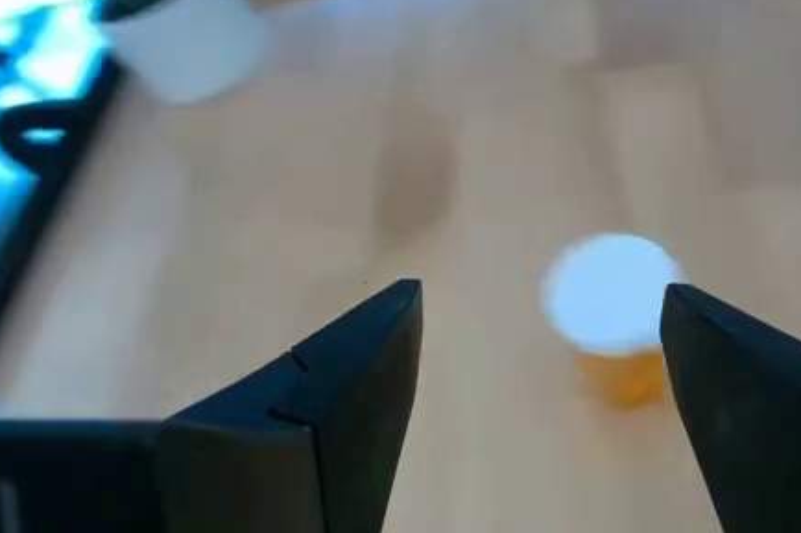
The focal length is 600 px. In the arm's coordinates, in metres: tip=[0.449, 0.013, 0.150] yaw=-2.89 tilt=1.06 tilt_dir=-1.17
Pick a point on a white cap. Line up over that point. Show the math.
White cap: pixel (609, 275)
Going straight down, the gripper lands at: (621, 509)
Error right in the picture ≈ 0.010 m, ignoring height (the point only appears left of the landing spot because of the viewpoint)
Error up in the picture ≈ 0.056 m
Picture right, in the arm's axes = (cos(yaw), sin(yaw)) = (cos(-2.89), sin(-2.89)) = (-0.969, -0.249)
Picture up, in the arm's axes = (-sin(yaw), cos(yaw)) = (0.249, -0.969)
Move = error right × picture right + error up × picture up = 0.010 × (-0.969, -0.249) + 0.056 × (0.249, -0.969) = (0.004, -0.057) m
Target = tip + move = (0.449, 0.013) + (0.004, -0.057) = (0.453, -0.044) m
Distance to move = √(0.004² + (-0.057)²) = 0.057 m
Lined up already (within 0.02 m)? 0.057 ≥ 0.02, so no
